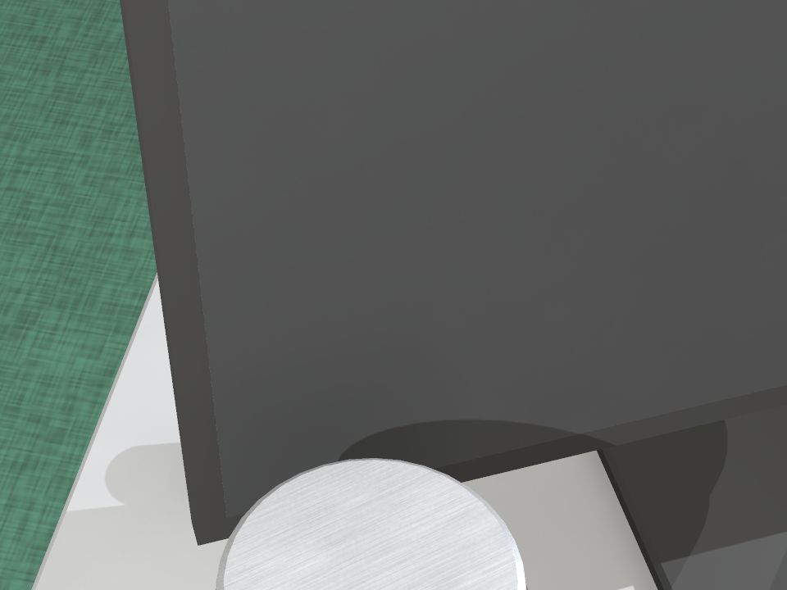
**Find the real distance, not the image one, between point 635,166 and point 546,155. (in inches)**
1.0 inches.

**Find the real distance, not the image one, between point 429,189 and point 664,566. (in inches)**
8.6 inches.

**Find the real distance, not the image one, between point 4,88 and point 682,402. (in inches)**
66.6 inches.

